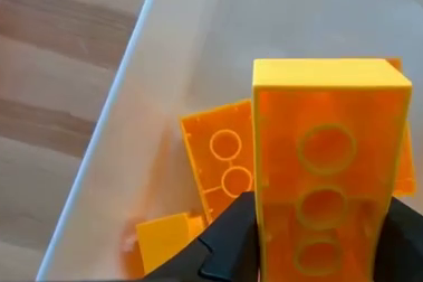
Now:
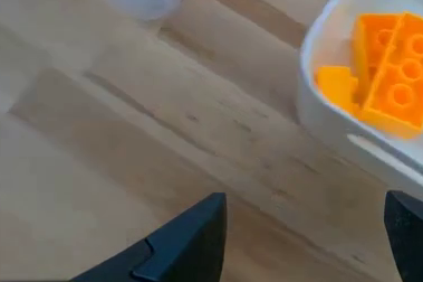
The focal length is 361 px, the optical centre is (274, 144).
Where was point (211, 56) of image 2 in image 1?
out of view
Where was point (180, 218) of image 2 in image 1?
on the gripper
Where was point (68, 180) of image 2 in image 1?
out of view
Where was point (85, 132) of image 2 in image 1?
out of view
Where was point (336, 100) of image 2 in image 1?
hidden
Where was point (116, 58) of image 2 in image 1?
out of view
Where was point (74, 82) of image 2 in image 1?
out of view
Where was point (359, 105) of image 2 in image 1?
hidden
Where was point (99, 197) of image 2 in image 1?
out of view
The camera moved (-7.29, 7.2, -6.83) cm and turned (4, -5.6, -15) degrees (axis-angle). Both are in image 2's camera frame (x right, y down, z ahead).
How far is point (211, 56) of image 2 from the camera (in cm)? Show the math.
In image 1: out of view, so can't triangulate
Depth by eye ≈ 23.9 cm
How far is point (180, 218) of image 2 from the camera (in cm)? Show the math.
In image 1: it moves with the camera, so can't triangulate
Depth by eye ≈ 8.6 cm
